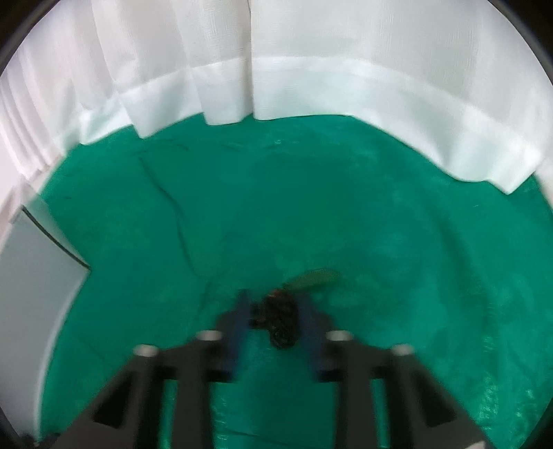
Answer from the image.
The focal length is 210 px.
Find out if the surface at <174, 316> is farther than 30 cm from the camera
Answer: No.
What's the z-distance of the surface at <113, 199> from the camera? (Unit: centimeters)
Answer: 20.2 cm.
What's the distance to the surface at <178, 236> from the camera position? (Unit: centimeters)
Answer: 16.3 cm.
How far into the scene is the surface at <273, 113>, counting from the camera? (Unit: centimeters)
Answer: 25.1 cm.
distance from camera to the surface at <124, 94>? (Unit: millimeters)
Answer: 231 mm.
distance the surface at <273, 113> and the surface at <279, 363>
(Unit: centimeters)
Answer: 27.8 cm.
